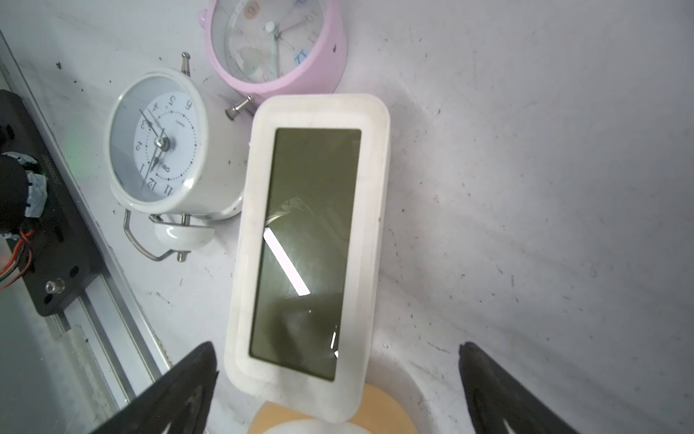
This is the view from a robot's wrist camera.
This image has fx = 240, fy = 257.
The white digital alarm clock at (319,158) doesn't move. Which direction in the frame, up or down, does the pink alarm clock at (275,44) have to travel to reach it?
down
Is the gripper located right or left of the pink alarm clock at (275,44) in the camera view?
right
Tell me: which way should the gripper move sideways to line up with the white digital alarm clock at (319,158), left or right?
left
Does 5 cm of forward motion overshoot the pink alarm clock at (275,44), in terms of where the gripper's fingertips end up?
No.
